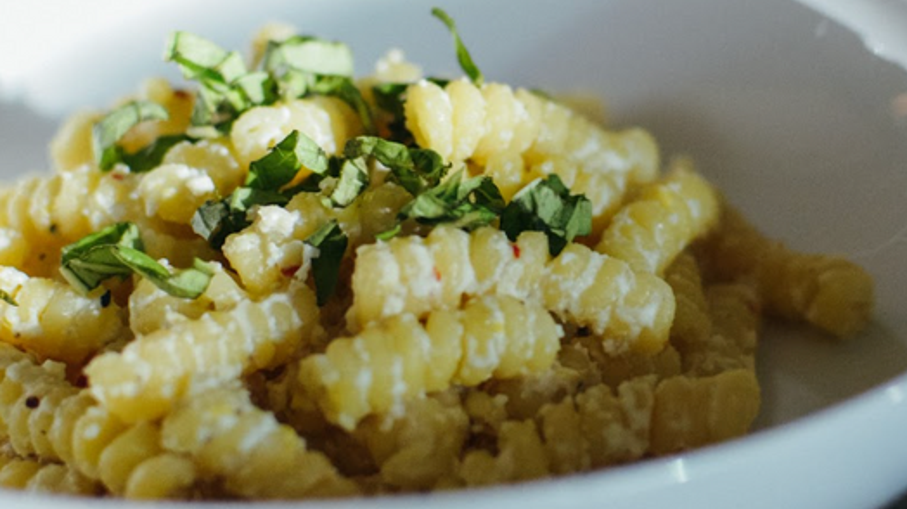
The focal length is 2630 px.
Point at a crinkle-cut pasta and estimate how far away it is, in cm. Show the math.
Location: (428, 357)
Endpoints: (305, 388), (556, 322)
Size in the image = √((556 − 305)² + (388 − 322)²) = 260 px
True size ≈ 4.0 cm
Depth = focal length × true size ÷ size in the image = 2630 × 4.0 ÷ 260 = 40.5 cm
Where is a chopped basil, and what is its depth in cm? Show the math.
Location: (127, 264)
Endpoints: (63, 250), (210, 279)
Size in the image = √((210 − 63)² + (279 − 250)²) = 150 px
True size ≈ 2.5 cm
Depth = focal length × true size ÷ size in the image = 2630 × 2.5 ÷ 150 = 43.8 cm
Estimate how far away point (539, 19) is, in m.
0.538
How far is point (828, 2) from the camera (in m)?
0.509
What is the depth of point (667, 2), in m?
0.529
